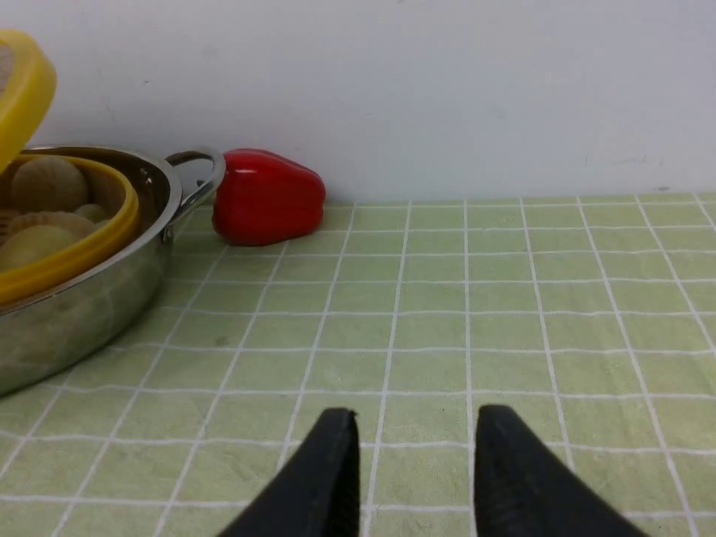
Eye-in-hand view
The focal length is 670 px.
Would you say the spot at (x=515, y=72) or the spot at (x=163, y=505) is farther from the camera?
the spot at (x=515, y=72)
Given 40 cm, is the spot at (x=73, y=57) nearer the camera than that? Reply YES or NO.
NO
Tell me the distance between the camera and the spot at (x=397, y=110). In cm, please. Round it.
56 cm
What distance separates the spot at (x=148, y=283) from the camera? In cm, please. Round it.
45 cm
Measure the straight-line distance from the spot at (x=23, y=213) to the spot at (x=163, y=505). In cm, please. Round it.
27 cm
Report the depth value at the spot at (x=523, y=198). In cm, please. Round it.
59 cm
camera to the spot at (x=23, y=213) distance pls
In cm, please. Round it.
50 cm
